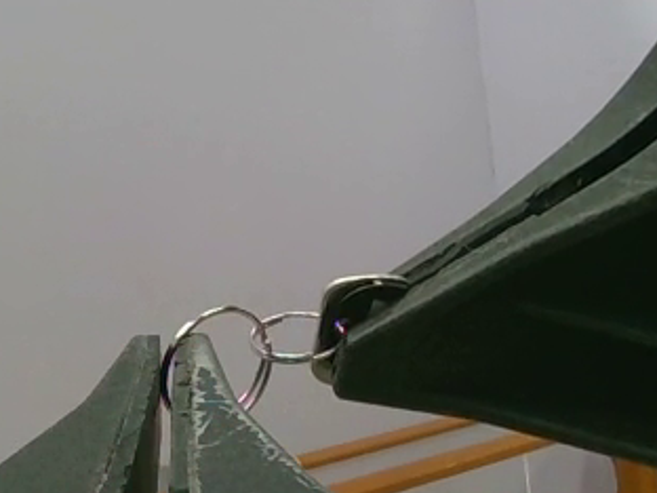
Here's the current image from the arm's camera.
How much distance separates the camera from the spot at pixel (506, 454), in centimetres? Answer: 64.6 centimetres
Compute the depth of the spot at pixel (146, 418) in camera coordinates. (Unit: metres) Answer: 0.104 metres
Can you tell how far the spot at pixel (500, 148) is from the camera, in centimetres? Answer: 94.0 centimetres
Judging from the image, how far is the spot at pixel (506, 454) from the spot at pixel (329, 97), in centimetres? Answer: 37.2 centimetres
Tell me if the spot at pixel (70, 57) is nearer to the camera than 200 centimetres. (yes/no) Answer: Yes
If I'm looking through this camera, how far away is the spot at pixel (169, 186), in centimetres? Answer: 71.0 centimetres
